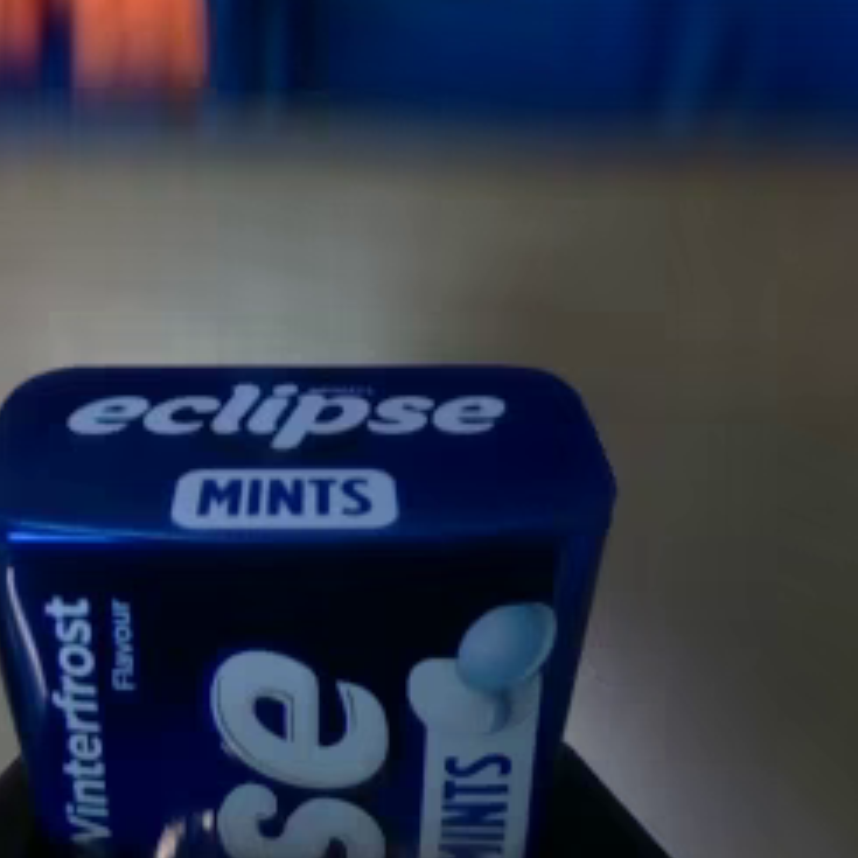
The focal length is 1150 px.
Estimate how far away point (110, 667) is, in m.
0.06
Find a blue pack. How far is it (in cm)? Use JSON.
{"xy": [285, 544], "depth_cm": 5.9}
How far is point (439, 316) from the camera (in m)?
0.29
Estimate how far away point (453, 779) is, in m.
0.07
